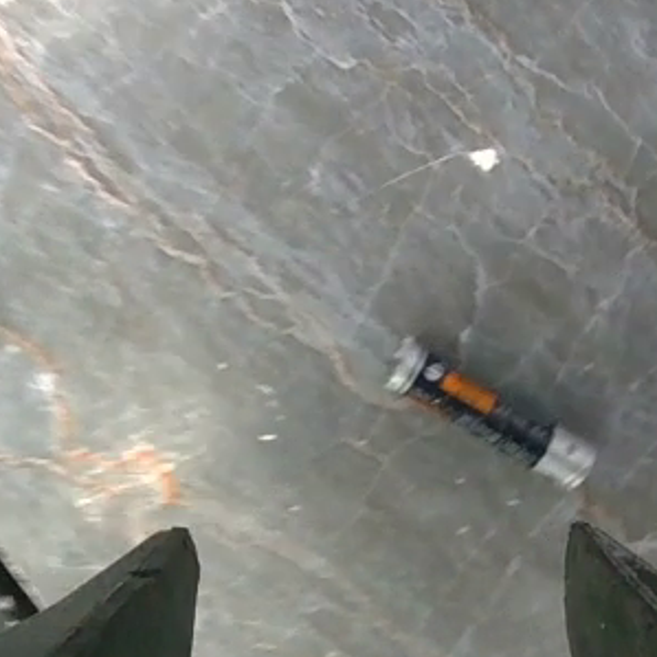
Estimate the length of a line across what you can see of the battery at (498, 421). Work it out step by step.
Physical size ≈ 4.5 cm
Opposite edges: (394, 360), (587, 473)
Size in the image = √((587 - 394)² + (473 - 360)²) = 224 px
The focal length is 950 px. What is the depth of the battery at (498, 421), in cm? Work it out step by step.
Distance from the camera = focal length × physical size / size in the image = 950 × 4.5 / 224 = 19.1 cm
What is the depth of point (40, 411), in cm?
18.6
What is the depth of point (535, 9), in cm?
15.9
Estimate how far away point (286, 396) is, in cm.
18.4
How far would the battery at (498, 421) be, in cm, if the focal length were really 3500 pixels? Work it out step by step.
Distance from the camera = focal length × physical size / size in the image = 3500 × 4.5 / 224 = 70.3 cm
